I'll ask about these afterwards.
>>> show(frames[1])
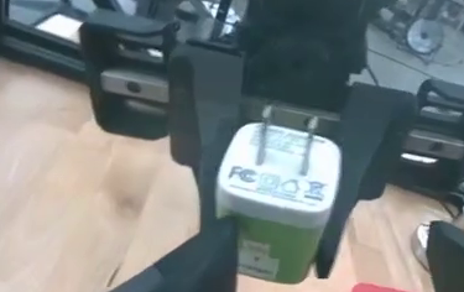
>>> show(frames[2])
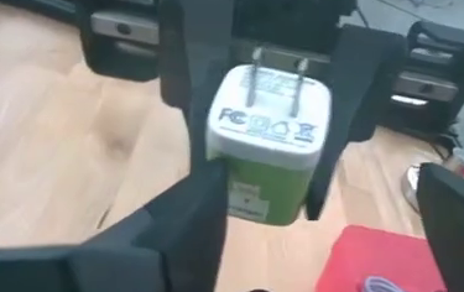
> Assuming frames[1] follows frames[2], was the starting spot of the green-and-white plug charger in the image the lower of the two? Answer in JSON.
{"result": "no"}
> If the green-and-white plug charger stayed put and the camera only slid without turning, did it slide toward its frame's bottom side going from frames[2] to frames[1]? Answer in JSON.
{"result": "no"}
